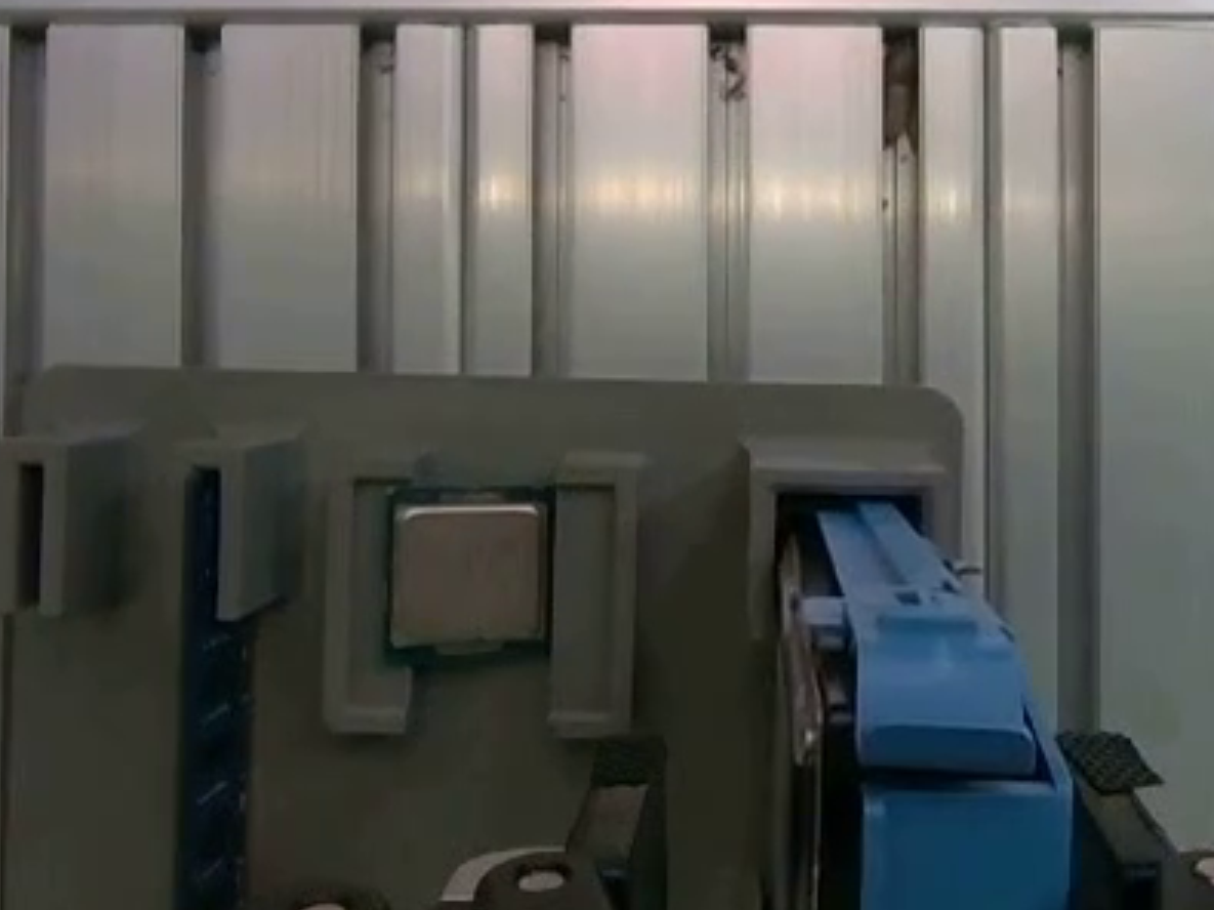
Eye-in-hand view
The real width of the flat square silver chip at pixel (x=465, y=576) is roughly 0.03 m.
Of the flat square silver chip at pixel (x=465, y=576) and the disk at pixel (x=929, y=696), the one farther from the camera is the flat square silver chip.
